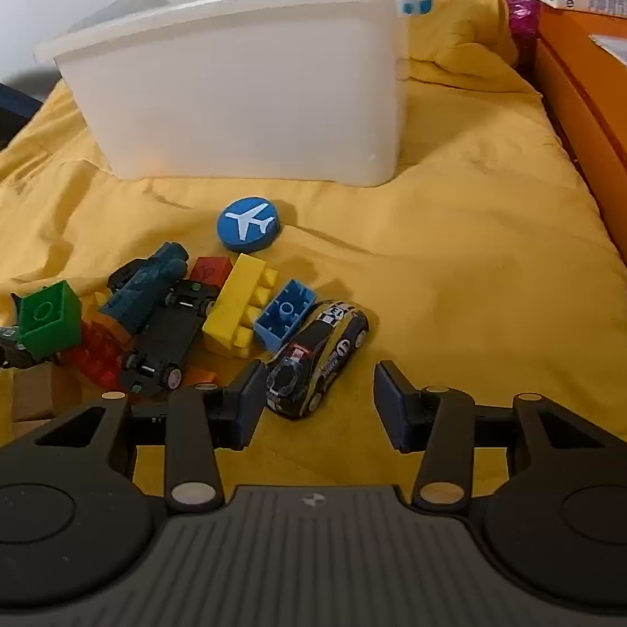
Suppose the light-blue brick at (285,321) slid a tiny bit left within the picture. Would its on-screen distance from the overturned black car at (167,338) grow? no
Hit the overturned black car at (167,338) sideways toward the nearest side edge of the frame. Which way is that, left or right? left
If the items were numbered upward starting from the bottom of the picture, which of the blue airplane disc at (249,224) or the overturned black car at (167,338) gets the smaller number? the overturned black car
